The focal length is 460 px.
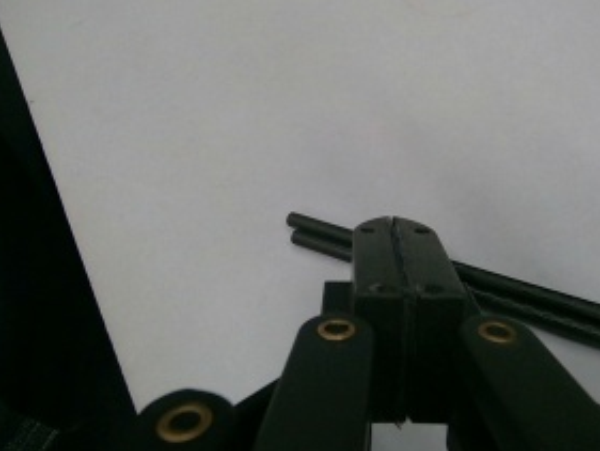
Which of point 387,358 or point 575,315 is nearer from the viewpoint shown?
point 387,358

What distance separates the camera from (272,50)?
0.597 ft

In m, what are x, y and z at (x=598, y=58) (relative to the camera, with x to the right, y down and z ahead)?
(0.101, -0.056, 0.147)

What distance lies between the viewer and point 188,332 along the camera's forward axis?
134 millimetres

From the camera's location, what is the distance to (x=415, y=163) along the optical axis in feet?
0.47

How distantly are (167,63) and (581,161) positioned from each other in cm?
15.7

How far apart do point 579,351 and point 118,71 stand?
0.19m

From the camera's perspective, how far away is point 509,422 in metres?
0.05

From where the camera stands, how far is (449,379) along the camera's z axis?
72 mm

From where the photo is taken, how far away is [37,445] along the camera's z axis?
0.19m

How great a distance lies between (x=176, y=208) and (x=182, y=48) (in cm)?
7.7

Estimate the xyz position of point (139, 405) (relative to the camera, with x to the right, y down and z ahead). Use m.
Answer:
(-0.042, 0.048, 0.127)

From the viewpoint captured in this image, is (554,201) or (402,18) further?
(402,18)

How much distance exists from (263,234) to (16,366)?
15.2 cm

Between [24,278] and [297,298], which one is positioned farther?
[24,278]

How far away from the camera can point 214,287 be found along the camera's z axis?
0.14m

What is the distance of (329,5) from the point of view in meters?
0.19

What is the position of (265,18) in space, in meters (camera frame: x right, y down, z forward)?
(-0.014, -0.086, 0.192)

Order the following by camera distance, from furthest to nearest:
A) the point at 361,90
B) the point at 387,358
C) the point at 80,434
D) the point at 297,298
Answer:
the point at 80,434, the point at 361,90, the point at 297,298, the point at 387,358

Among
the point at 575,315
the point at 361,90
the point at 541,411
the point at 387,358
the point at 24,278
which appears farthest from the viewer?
the point at 24,278

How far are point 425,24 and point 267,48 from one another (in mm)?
62

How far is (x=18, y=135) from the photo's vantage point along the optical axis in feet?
0.95
